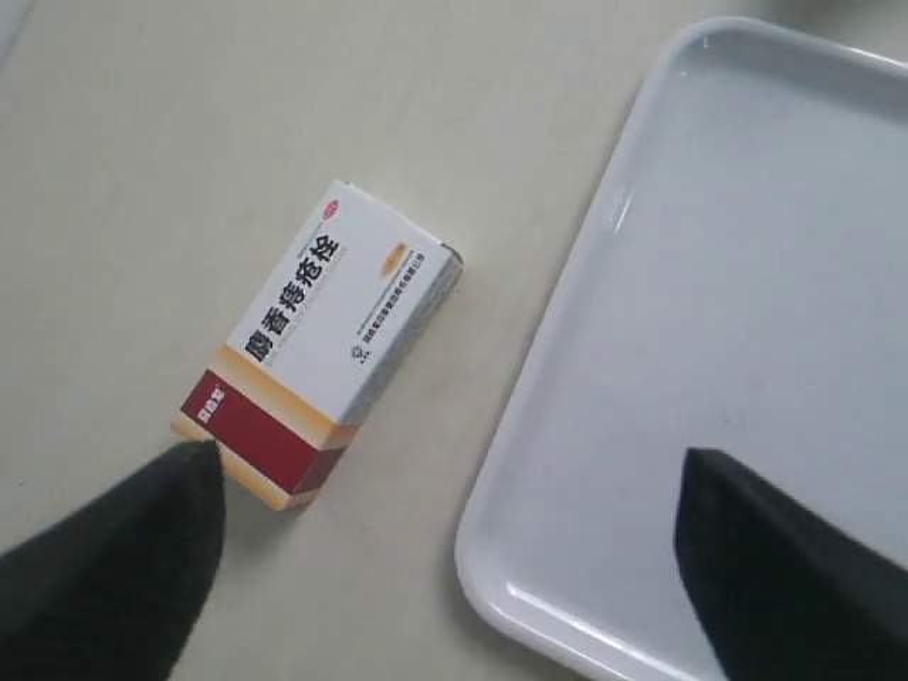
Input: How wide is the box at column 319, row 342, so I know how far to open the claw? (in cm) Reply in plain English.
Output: The box at column 319, row 342 measures 6.4 centimetres across.
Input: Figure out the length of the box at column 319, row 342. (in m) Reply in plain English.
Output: The longest visible dimension of the box at column 319, row 342 is 0.123 metres.
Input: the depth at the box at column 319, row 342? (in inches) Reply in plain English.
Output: From the lens, the box at column 319, row 342 is about 10.9 inches away.
